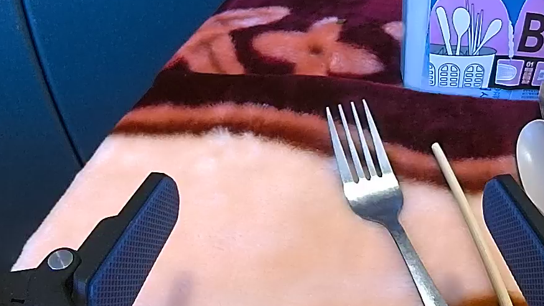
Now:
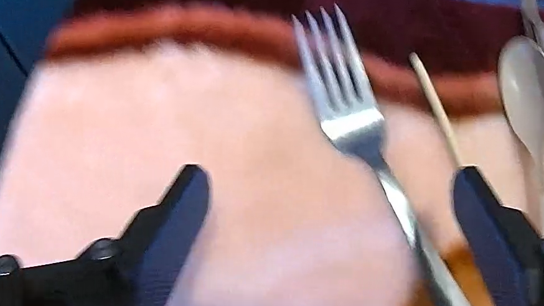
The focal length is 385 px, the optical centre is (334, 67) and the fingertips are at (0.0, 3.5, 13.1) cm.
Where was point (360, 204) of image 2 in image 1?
[373, 259]
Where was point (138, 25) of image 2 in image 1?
[195, 113]
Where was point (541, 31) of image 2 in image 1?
out of view
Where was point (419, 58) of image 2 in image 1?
[439, 145]
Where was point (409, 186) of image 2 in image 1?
[422, 247]
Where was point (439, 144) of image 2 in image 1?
[454, 212]
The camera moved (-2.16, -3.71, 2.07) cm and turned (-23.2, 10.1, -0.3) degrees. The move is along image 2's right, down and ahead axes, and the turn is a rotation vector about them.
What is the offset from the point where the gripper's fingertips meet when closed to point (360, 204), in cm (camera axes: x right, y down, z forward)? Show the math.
Same point in image 1: (373, 259)
Lens distortion: too large to triangulate
Depth by eye ≈ 14.1 cm
Right of the camera ≈ 1.0 cm
Down from the camera ≈ 5.3 cm
Offset = (right, down, depth) − fingertips = (1.0, 5.3, 14.1) − (0.0, 3.5, 13.1) = (1.0, 1.8, 1.0) cm
Between the fingers? no
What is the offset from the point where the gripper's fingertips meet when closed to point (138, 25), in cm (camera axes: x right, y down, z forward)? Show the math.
Same point in image 1: (195, 113)
Lens distortion: too large to triangulate
Depth by eye ≈ 17.8 cm
Right of the camera ≈ -10.0 cm
Down from the camera ≈ -2.2 cm
Offset = (right, down, depth) − fingertips = (-10.0, -2.2, 17.8) − (0.0, 3.5, 13.1) = (-10.0, -5.7, 4.7) cm
Between the fingers? no
